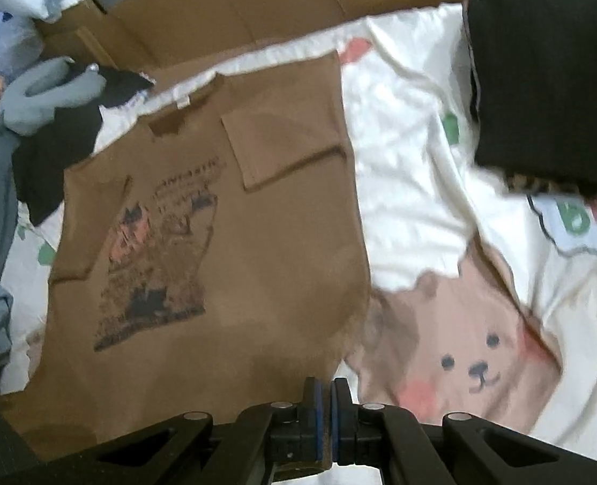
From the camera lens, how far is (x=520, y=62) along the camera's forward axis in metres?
0.317

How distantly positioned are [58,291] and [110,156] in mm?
258

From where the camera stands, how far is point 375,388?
11.79 inches

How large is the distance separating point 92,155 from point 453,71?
0.635 metres

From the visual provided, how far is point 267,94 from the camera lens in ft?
1.820

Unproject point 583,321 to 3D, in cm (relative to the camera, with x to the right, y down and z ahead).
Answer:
(21.9, 5.4, 24.9)

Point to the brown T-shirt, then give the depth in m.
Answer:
(224, 229), 0.436 m

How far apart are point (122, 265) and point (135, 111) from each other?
0.424 m

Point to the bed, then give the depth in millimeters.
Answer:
(439, 208), 351 millimeters

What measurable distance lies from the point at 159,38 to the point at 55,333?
0.670 m

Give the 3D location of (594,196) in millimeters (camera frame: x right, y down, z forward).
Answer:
(259, -50, 285)

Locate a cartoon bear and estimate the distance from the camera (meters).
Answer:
(476, 358), 0.276 meters

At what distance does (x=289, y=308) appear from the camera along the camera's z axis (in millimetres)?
346

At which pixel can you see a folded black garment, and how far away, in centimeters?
[578,90], 28.3 centimeters

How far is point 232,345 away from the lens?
0.351m

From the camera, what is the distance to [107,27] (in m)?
0.787

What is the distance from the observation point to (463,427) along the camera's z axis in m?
0.077

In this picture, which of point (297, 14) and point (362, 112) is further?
point (297, 14)

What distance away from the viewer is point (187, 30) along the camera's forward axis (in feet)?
2.503

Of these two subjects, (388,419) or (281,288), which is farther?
(281,288)

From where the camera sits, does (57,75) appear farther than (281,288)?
Yes
